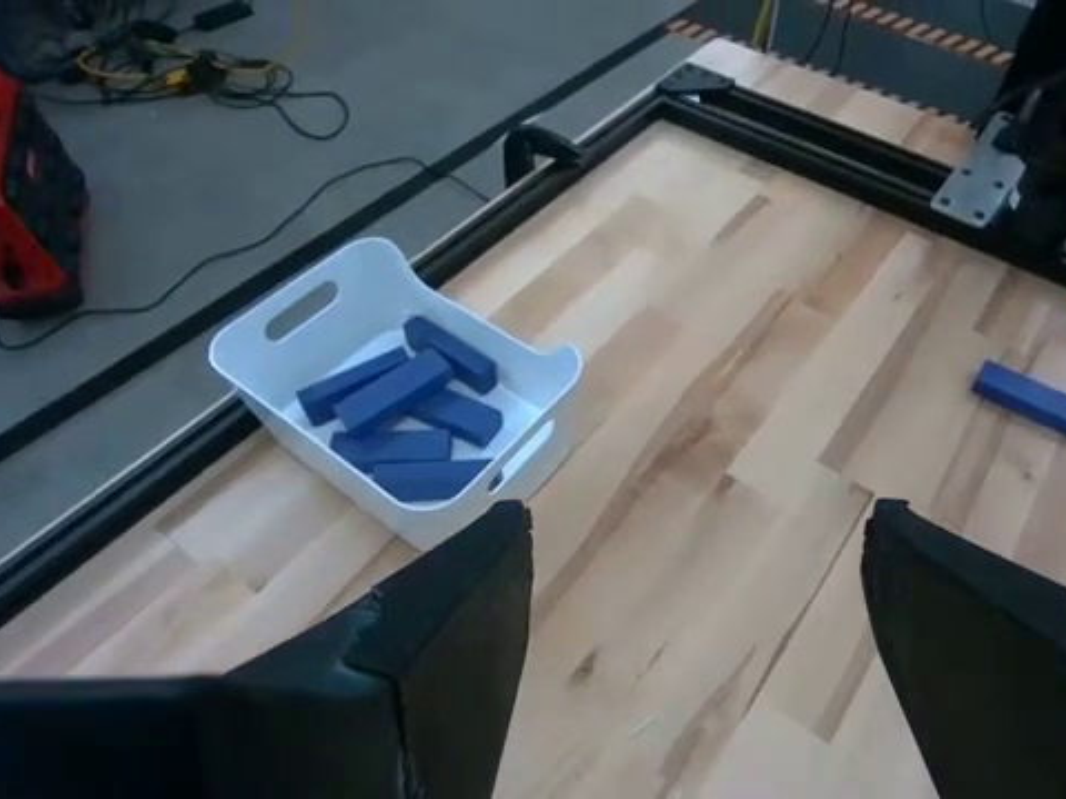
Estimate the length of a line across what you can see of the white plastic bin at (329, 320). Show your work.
Real size ≈ 20.7 cm
Edges: (286, 286), (539, 485)
Size in the image = √((539 − 286)² + (485 − 286)²) = 322 px
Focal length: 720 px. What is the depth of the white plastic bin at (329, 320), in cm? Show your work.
Depth = focal length × real size ÷ size in the image = 720 × 20.7 ÷ 322 = 46.3 cm
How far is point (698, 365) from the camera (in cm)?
52.9
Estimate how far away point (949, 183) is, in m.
0.637
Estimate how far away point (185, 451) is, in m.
0.453
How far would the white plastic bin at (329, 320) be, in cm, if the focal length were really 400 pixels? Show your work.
Depth = focal length × real size ÷ size in the image = 400 × 20.7 ÷ 322 = 25.7 cm
